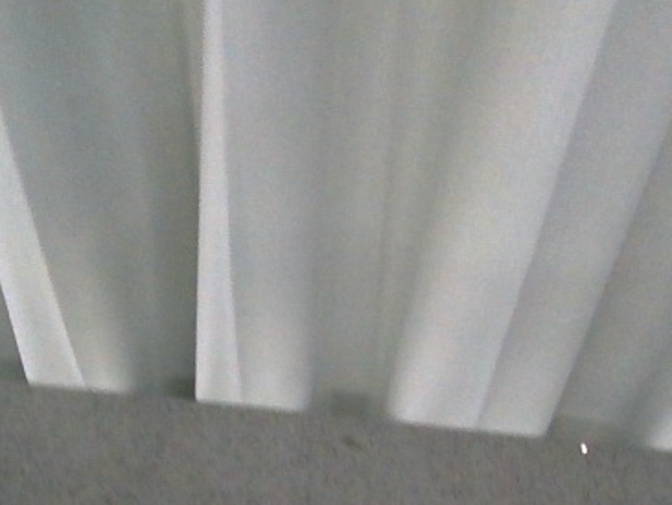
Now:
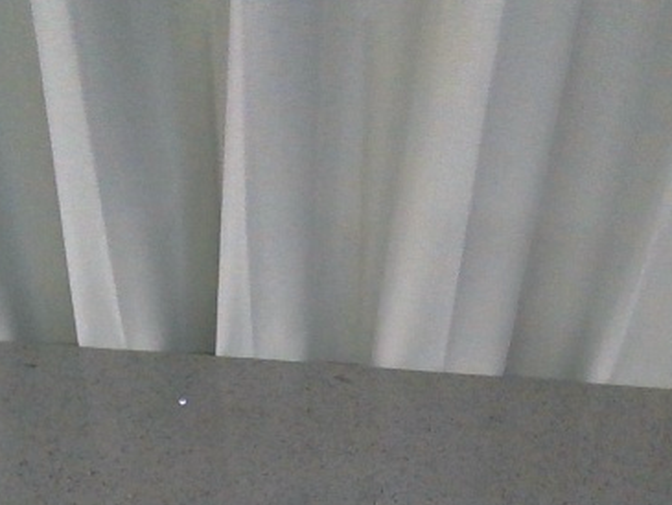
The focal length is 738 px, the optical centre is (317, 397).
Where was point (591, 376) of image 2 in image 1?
[654, 439]
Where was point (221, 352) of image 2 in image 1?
[202, 399]
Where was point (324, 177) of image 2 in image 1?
[337, 203]
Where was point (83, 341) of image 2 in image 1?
[33, 380]
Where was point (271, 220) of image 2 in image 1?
[264, 259]
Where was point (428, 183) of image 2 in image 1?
[476, 223]
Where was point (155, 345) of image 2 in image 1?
[120, 387]
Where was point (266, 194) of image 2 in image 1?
[257, 229]
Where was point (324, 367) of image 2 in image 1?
[329, 422]
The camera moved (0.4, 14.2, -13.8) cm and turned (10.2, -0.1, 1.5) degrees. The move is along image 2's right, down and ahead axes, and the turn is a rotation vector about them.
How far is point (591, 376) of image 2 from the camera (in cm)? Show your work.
Match in image 1: (654, 439)
Lens distortion: small
With the camera's turn undone = (654, 439) rotated by (-10.2, 0.1, -1.5) degrees = (667, 564)
Shift in y = 564 − 376 = 188 px
Pixels from centre = 564 − 397 = 167 px
Depth = (focal length × move down − pixels from centre × move ahead) / shift = (738 × 14.2 − 167 × (-13.8)) / 188 = (10479.6 − (-2304.6)) / 188 = 12784.2 / 188 = 68.0 cm
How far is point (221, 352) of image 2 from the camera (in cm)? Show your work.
Match in image 1: (202, 399)
Lens distortion: small
With the camera's turn undone = (202, 399) rotated by (-10.2, 0.1, -1.5) degrees = (203, 535)
Shift in y = 535 − 352 = 183 px
Pixels from centre = 535 − 397 = 138 px
Depth = (focal length × move down − pixels from centre × move ahead) / shift = (738 × 14.2 − 138 × (-13.8)) / 183 = (10479.6 − (-1904.4)) / 183 = 12384 / 183 = 67.7 cm
